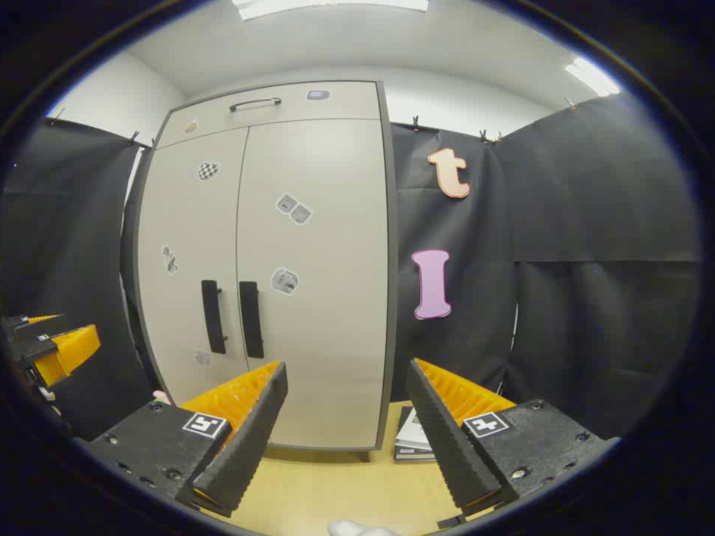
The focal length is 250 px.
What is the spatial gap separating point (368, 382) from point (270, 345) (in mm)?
190

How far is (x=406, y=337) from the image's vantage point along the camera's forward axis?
879mm

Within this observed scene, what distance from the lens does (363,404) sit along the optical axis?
0.386m

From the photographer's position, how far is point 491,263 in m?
0.898

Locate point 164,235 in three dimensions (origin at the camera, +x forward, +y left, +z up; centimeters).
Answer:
(35.4, 38.0, 7.7)

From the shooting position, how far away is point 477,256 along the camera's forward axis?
35.25 inches

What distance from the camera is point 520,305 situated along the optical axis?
884mm

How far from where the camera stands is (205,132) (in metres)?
0.348

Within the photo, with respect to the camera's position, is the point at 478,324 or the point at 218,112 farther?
the point at 478,324

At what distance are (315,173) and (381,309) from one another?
0.276 m

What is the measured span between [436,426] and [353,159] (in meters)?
0.407

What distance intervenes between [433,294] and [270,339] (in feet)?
2.167

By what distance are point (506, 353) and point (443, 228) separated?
0.740 meters

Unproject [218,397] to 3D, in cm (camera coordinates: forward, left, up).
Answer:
(9.0, 7.1, -7.6)

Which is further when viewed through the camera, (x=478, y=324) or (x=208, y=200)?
(x=478, y=324)

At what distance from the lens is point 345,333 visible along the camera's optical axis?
37.8cm

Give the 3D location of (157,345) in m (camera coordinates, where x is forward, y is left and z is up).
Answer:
(0.353, 0.429, -0.189)

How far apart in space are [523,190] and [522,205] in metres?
0.077

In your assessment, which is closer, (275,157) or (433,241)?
(275,157)

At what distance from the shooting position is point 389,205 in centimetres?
36.9

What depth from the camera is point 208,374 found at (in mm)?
371
